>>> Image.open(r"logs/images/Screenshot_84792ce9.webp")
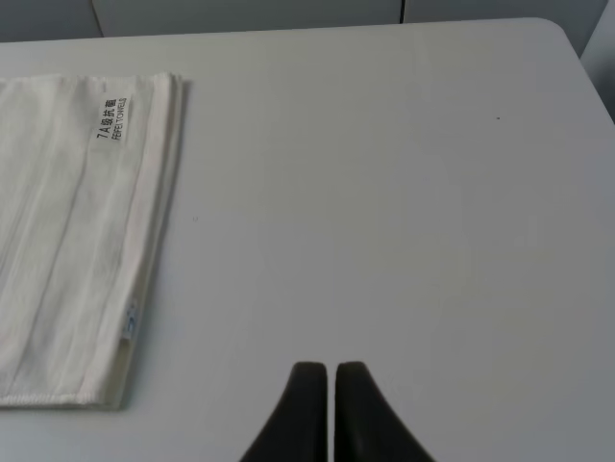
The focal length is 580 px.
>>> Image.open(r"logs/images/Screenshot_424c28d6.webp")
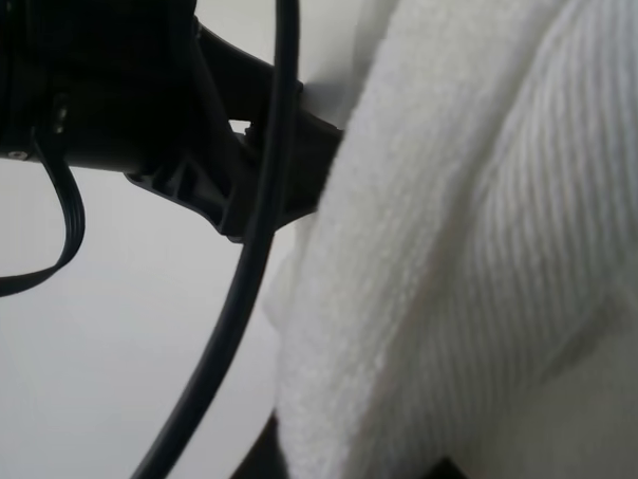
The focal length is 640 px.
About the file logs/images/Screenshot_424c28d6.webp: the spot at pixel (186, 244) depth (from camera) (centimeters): 35.5
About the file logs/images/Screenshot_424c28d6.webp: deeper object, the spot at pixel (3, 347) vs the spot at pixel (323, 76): spot at pixel (3, 347)
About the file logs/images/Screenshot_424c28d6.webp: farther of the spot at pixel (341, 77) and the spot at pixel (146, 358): spot at pixel (146, 358)
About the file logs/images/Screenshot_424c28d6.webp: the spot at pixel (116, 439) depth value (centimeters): 40.6
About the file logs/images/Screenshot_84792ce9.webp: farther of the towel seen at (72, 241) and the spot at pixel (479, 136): spot at pixel (479, 136)
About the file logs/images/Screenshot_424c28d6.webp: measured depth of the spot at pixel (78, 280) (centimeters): 42.5
